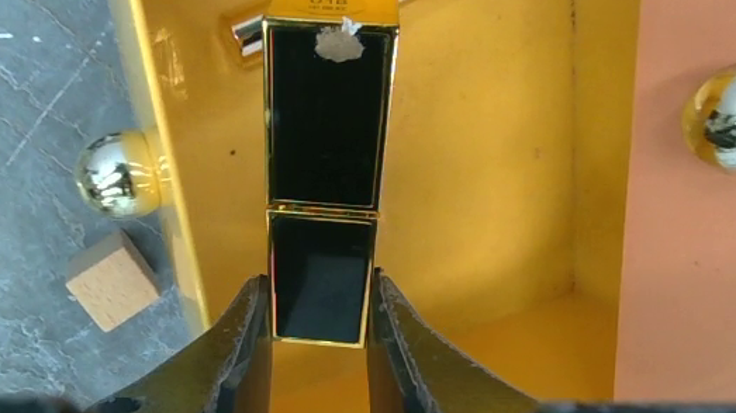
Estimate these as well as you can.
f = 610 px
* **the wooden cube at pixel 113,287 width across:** 33 millimeters
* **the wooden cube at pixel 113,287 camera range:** 266 millimeters
